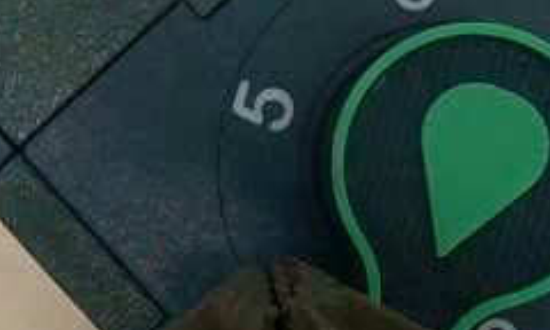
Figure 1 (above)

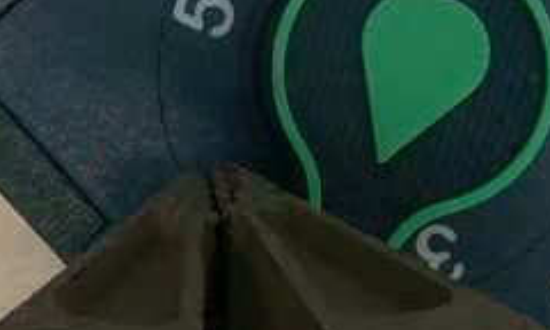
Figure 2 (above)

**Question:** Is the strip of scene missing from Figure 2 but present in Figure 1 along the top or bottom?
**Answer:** top

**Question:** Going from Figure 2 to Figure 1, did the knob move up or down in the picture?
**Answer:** down

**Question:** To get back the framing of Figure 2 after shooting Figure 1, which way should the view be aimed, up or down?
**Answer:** down

